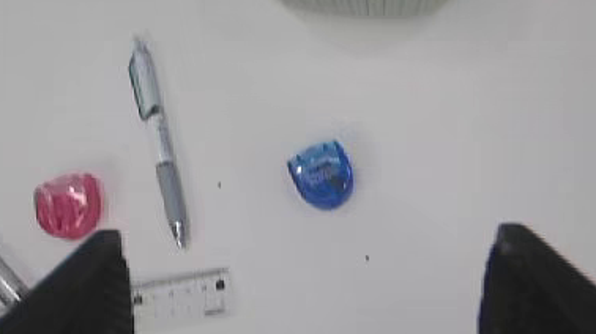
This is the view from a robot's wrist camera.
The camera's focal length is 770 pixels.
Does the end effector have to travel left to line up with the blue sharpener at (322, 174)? nope
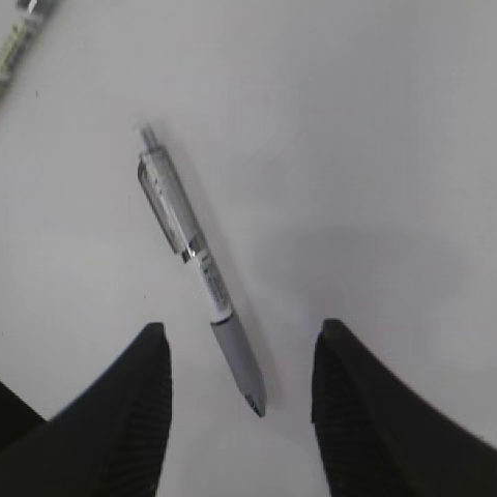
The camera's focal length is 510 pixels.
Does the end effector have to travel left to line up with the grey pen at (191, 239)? yep
